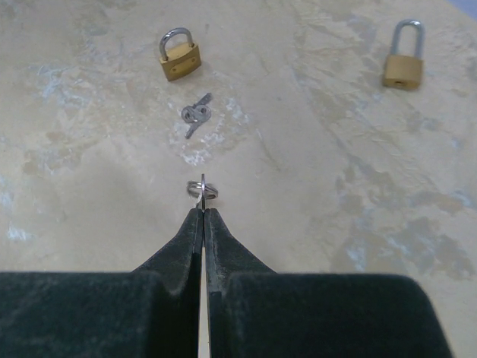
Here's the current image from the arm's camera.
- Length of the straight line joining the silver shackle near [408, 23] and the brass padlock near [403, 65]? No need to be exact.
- around 6 cm
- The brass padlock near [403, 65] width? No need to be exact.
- around 3 cm
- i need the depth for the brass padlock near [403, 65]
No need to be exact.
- around 29 cm
